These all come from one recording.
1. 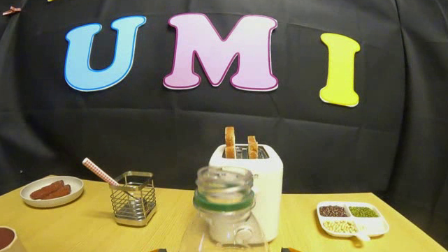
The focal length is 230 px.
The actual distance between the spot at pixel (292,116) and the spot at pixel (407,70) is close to 579 mm.
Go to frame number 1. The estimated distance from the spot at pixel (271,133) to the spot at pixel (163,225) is 420 mm.
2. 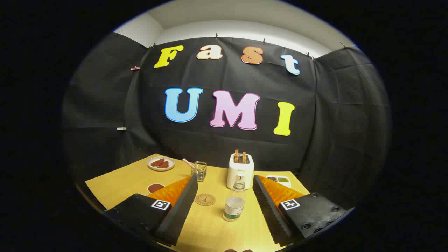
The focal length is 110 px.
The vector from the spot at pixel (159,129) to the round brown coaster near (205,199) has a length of 719 mm.
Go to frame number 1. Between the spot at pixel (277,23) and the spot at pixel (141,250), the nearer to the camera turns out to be the spot at pixel (141,250).
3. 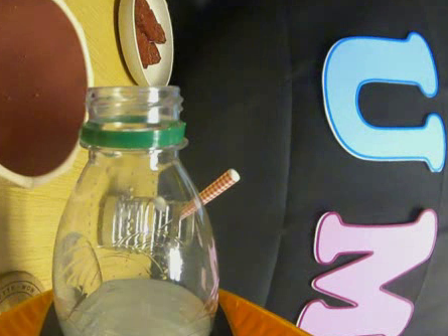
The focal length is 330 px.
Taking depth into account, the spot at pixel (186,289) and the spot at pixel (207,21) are 704 mm apart.
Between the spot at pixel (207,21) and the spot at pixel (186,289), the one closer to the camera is the spot at pixel (186,289).
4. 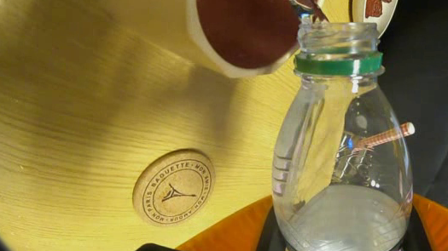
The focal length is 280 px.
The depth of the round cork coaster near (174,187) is 288 mm.
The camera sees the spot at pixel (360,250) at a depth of 94 mm.
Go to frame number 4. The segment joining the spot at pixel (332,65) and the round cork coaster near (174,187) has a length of 243 mm.
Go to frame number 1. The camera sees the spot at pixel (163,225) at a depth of 396 mm.
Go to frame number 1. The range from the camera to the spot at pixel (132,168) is 674 mm.
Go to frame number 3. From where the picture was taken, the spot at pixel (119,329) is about 93 mm away.
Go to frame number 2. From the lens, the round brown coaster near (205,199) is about 399 mm away.
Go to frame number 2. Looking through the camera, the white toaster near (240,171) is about 482 mm away.
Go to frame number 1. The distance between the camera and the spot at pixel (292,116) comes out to 663 mm.
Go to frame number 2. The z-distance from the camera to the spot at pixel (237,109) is 791 mm.
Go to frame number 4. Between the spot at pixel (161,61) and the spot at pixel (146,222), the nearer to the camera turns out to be the spot at pixel (161,61).
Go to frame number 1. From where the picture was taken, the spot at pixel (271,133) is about 663 mm away.
